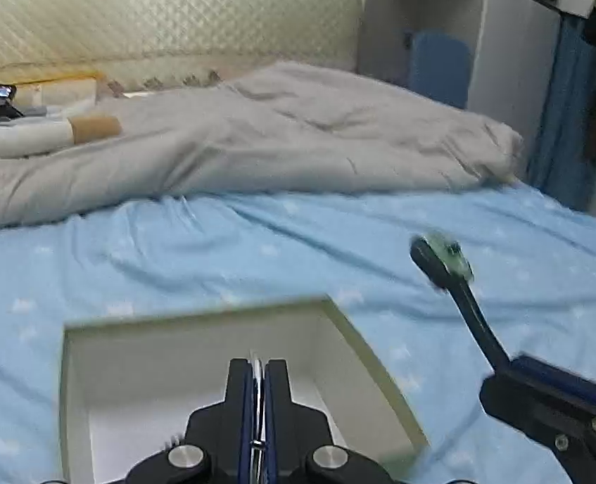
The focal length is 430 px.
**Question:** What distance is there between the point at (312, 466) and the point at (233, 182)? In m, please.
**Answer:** 0.738

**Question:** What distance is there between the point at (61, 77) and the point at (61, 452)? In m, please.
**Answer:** 1.600

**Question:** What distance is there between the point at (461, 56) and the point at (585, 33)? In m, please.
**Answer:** 0.722

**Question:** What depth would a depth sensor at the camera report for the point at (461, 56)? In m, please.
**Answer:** 1.751

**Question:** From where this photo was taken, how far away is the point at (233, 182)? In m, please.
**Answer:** 0.787

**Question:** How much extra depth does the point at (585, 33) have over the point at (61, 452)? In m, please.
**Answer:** 1.387

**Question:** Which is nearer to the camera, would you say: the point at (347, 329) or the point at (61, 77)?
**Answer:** point at (347, 329)

